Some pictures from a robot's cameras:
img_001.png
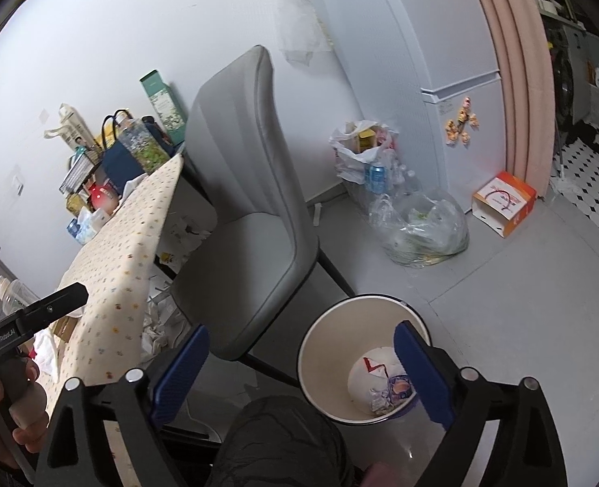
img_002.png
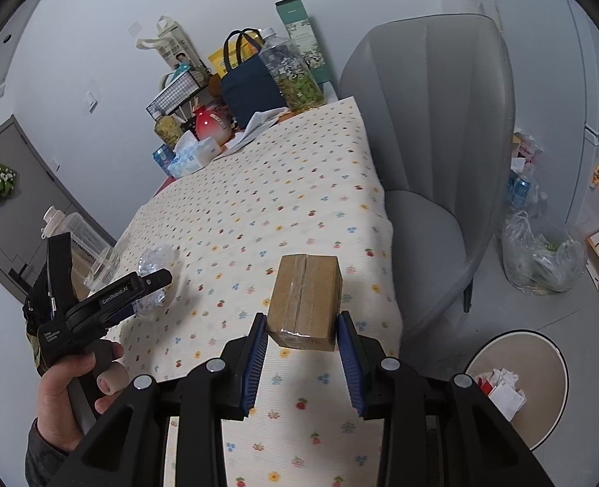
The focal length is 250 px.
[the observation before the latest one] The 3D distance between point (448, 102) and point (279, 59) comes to 28 in.
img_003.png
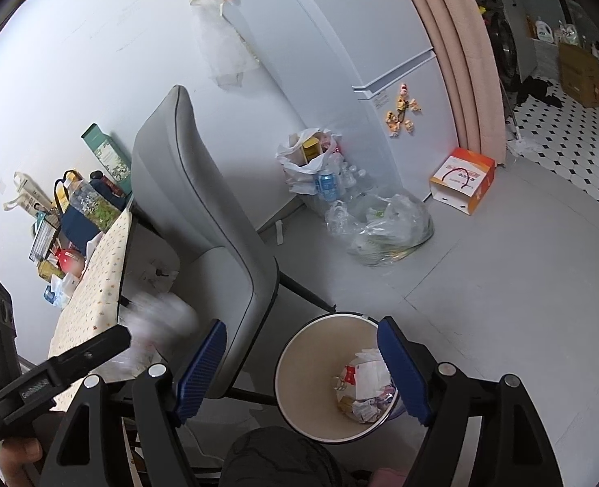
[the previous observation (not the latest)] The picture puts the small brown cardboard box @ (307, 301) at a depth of 5 in.
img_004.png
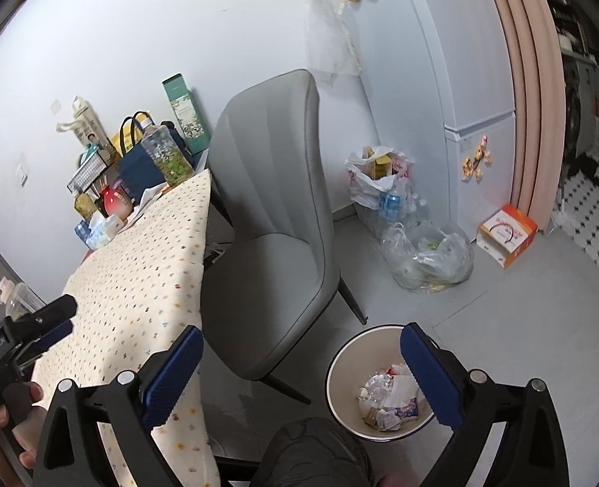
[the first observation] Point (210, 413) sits 33 in from the camera.
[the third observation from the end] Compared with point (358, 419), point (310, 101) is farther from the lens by 15 in.
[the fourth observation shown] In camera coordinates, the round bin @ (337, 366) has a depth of 18 in.
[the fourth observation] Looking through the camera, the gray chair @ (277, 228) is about 32 in away.
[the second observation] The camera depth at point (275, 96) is 22 in.
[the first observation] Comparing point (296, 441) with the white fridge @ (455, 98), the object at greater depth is the white fridge @ (455, 98).
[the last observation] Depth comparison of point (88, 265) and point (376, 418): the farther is point (88, 265).
